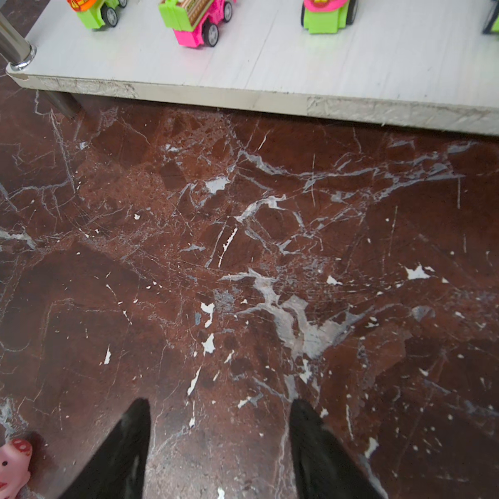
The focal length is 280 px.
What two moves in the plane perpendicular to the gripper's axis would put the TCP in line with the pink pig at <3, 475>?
Move 0.141 meters left and 0.123 meters down.
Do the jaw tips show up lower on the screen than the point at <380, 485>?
No.
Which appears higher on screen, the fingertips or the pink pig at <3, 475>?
The fingertips are higher in the picture.
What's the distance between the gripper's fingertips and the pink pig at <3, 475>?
The pink pig at <3, 475> is 0.193 meters away.
